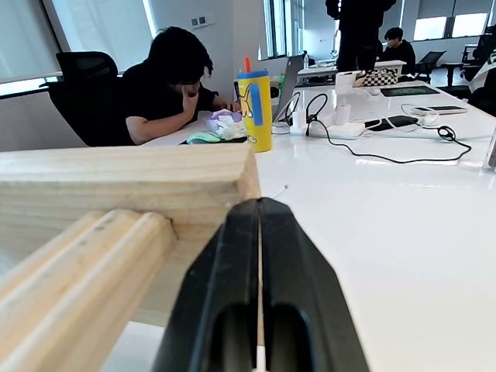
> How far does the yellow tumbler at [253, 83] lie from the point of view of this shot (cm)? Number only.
57.5
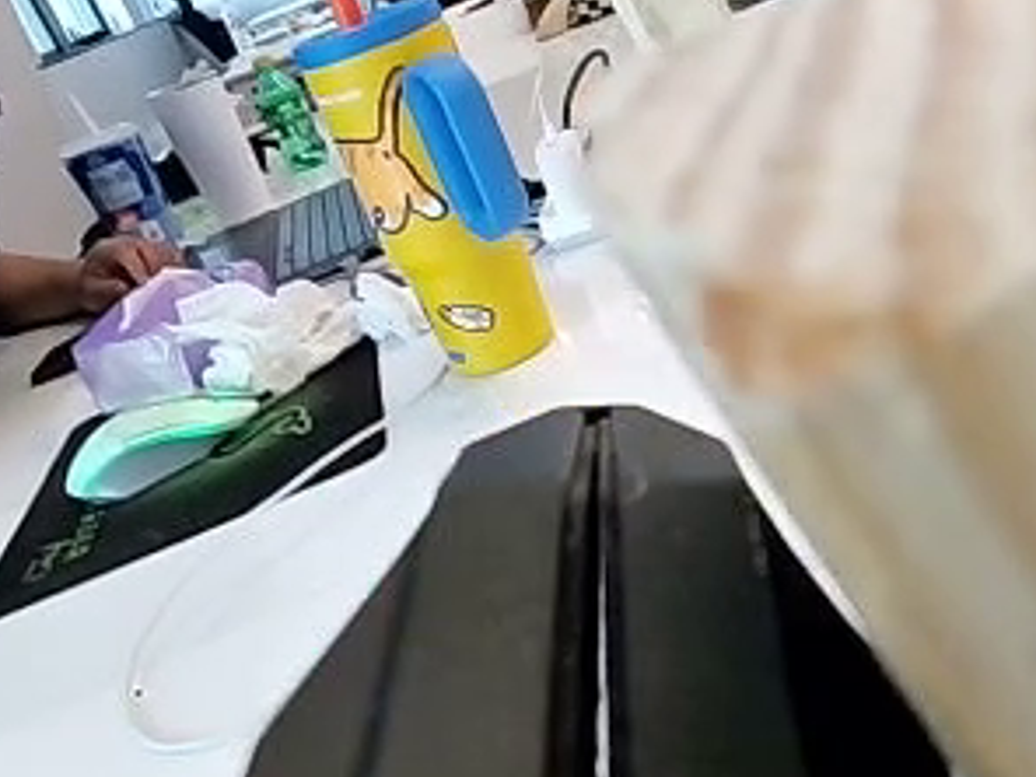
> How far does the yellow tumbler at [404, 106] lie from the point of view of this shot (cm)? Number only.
54.6
